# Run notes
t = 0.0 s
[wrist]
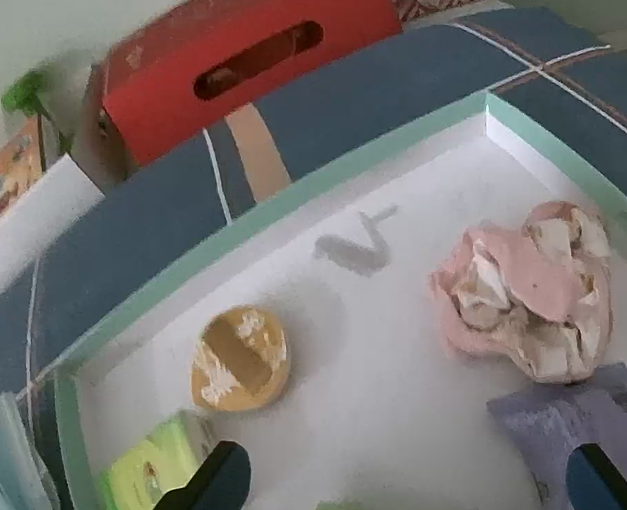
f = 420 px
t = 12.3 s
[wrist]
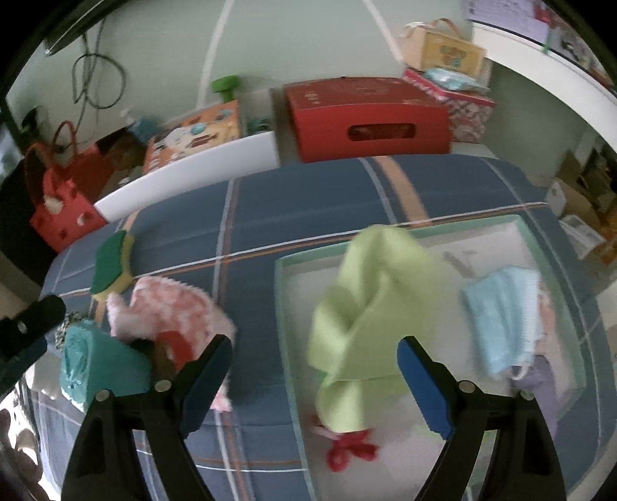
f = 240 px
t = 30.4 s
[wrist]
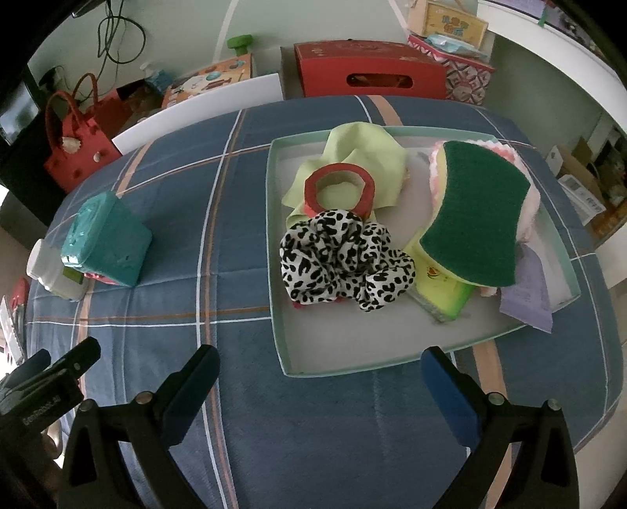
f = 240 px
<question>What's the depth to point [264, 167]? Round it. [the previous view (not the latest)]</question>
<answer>Roughly 36 cm.</answer>
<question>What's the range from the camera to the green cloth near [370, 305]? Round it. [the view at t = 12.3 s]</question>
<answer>Close to 17 cm.</answer>
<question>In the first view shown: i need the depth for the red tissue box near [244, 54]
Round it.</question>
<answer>Close to 42 cm.</answer>
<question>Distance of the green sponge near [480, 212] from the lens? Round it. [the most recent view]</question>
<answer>That's 12 cm.</answer>
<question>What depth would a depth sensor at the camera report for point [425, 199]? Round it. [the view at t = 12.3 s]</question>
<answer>Somewhere near 26 cm.</answer>
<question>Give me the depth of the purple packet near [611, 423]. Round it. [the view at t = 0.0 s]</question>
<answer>Estimated at 10 cm.</answer>
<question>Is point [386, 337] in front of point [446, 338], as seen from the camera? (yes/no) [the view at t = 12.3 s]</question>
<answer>yes</answer>
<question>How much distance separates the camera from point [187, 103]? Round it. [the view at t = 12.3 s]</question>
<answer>45 cm.</answer>
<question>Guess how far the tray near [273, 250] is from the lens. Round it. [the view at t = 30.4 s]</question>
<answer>About 18 cm from the camera.</answer>
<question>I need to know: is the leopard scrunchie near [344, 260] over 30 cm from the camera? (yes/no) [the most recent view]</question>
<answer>no</answer>
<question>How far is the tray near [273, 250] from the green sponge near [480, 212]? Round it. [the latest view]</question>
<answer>Estimated: 15 cm.</answer>
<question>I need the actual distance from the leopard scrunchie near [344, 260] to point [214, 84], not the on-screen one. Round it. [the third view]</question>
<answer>Best guess: 52 cm.</answer>
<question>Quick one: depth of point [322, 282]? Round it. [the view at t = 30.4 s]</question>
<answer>The depth is 14 cm.</answer>
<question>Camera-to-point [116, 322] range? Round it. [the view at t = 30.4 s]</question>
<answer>Estimated at 19 cm.</answer>
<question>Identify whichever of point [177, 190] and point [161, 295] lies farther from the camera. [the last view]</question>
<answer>Point [177, 190].</answer>
